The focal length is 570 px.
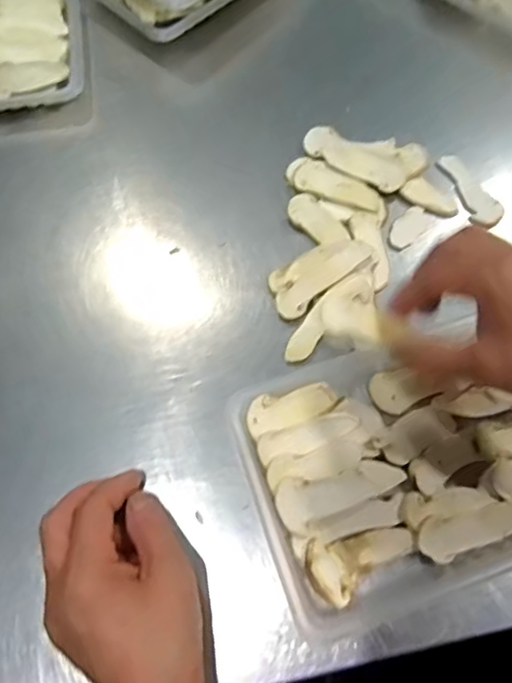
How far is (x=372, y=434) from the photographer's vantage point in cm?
35.4

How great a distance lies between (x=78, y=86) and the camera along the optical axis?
462 mm

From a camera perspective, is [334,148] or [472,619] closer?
[472,619]

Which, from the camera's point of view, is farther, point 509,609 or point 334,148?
point 334,148

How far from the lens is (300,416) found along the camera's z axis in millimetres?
348

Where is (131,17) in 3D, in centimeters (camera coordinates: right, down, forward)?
(-10.8, -28.2, 48.1)

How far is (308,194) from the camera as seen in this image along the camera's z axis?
1.400ft

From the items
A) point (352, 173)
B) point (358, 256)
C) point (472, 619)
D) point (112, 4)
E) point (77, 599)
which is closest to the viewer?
point (77, 599)

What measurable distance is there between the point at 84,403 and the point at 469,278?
32.8 cm

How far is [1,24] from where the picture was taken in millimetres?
468

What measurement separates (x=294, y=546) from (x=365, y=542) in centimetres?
4.1

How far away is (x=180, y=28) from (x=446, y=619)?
498 millimetres

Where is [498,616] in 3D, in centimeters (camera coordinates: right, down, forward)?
(13.8, 15.6, 33.1)

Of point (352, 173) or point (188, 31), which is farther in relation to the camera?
point (188, 31)

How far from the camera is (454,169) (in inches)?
17.58

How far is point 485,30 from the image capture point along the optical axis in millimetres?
514

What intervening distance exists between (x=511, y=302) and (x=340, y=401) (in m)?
0.124

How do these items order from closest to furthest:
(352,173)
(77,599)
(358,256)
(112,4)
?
(77,599) < (358,256) < (352,173) < (112,4)

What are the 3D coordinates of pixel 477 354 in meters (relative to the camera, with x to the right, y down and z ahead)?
(0.109, 0.006, 0.279)

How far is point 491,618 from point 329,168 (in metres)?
0.323

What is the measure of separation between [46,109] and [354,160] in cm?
26.3

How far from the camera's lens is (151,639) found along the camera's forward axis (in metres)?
0.286

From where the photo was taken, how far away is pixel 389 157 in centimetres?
43.5
